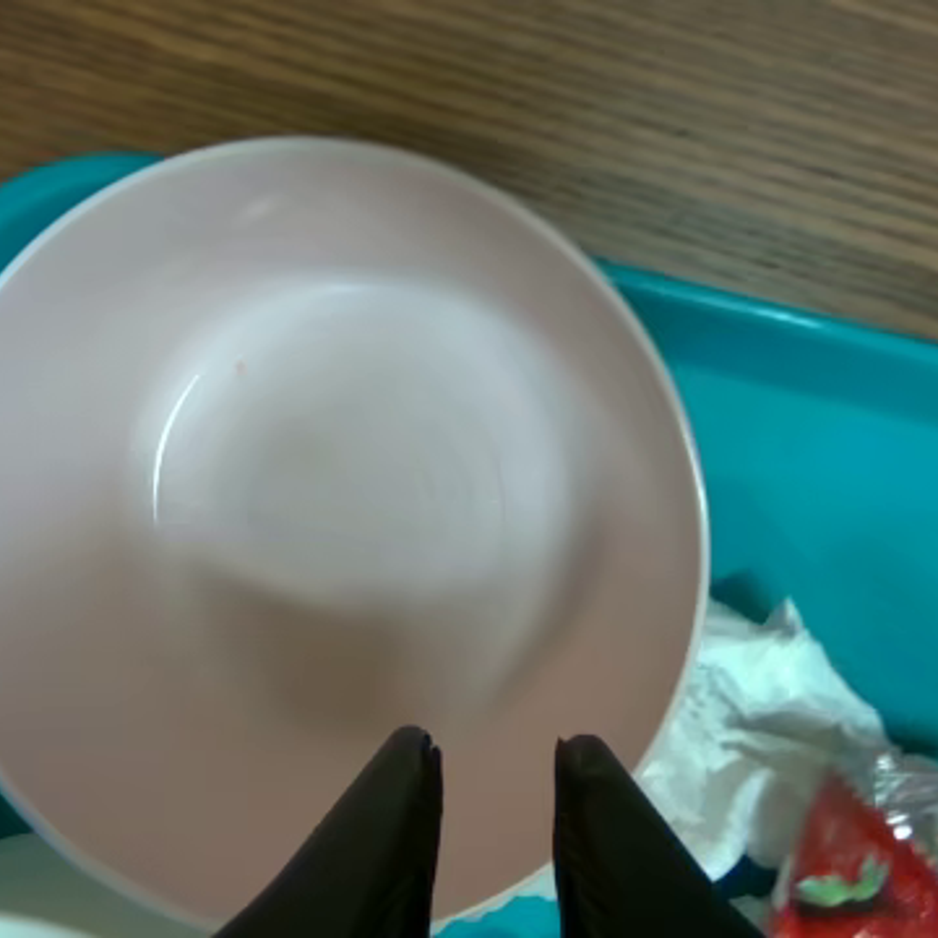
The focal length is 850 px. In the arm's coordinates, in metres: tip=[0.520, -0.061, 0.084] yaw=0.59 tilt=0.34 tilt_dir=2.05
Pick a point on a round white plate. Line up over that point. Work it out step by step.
Round white plate: pixel (308, 511)
Going straight down, the gripper lands at: (481, 598)
Gap right in the picture ≈ -0.034 m
Gap up in the picture ≈ 0.016 m
Picture right, in the arm's axes = (cos(yaw), sin(yaw)) = (cos(0.59), sin(0.59)) = (0.831, 0.556)
Picture up, in the arm's axes = (-sin(yaw), cos(yaw)) = (-0.556, 0.831)
Move = gap right * picture right + gap up * picture up = -0.034 * (0.831, 0.556) + 0.016 * (-0.556, 0.831) = (-0.037, -0.006) m
Target = tip + move = (0.520, -0.061) + (-0.037, -0.006) = (0.483, -0.067) m
Distance to move = sqrt((-0.037)^2 + (-0.006)^2) = 0.037 m
Lined up before the move (within 0.02 m)? 0.037 >= 0.02, so no
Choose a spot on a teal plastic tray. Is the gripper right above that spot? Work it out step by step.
Teal plastic tray: pixel (881, 439)
Going straight down, the gripper lands at: (481, 598)
Gap right in the picture ≈ 0.083 m
Gap up in the picture ≈ 0.031 m
Picture right, in the arm's axes = (cos(yaw), sin(yaw)) = (cos(0.59), sin(0.59)) = (0.831, 0.556)
Picture up, in the arm's axes = (-sin(yaw), cos(yaw)) = (-0.556, 0.831)
Move = gap right * picture right + gap up * picture up = 0.083 * (0.831, 0.556) + 0.031 * (-0.556, 0.831) = (0.052, 0.072) m
Target = tip + move = (0.520, -0.061) + (0.052, 0.072) = (0.572, 0.011) m
Distance to move = sqrt(0.052^2 + 0.072^2) = 0.089 m
Lined up (within 0.02 m)? 0.089 >= 0.02, so no
